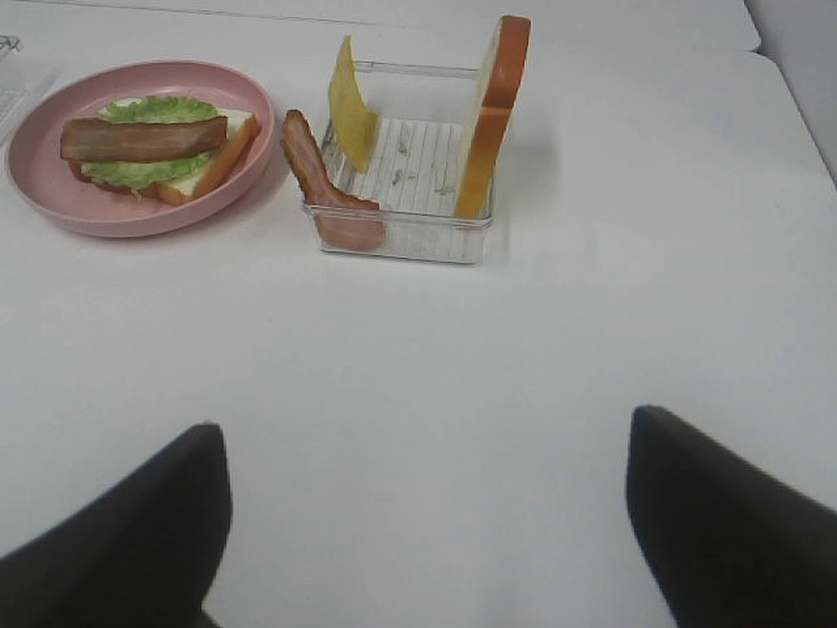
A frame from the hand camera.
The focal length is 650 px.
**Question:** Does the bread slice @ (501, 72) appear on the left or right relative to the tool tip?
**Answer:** right

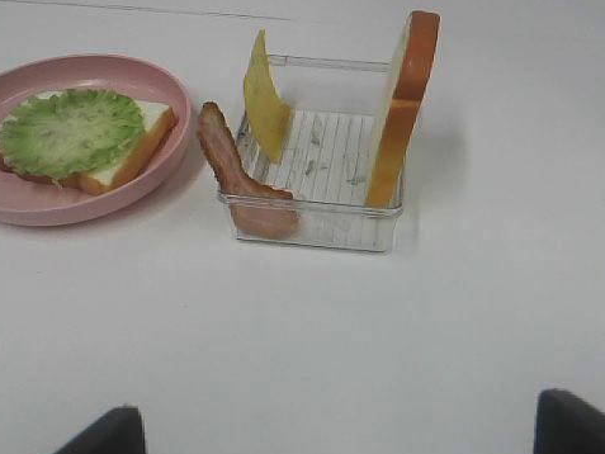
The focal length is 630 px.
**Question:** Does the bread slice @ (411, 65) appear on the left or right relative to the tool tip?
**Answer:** right

